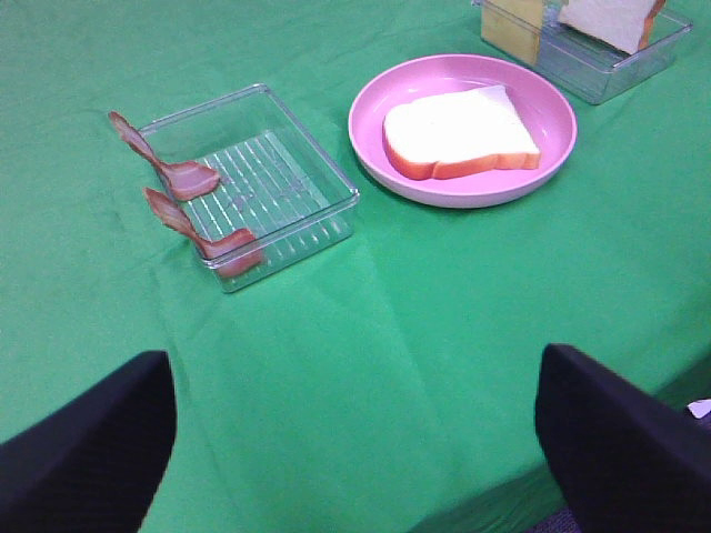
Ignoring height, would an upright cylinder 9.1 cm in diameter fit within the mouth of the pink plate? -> Yes
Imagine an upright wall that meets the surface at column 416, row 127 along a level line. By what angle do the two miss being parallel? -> 87 degrees
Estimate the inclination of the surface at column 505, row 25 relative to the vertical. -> 3 degrees
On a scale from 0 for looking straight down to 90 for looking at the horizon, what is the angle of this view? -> 38 degrees
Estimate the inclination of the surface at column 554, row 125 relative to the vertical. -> 46 degrees
